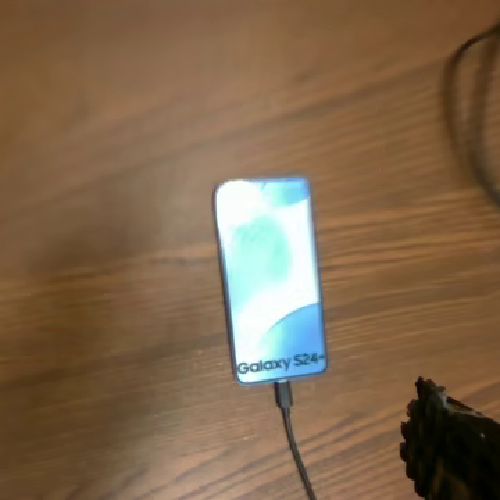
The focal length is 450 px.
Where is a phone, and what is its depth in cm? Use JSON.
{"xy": [261, 206], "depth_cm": 35.5}
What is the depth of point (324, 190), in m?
0.367
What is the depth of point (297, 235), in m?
0.357
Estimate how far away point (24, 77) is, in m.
0.340
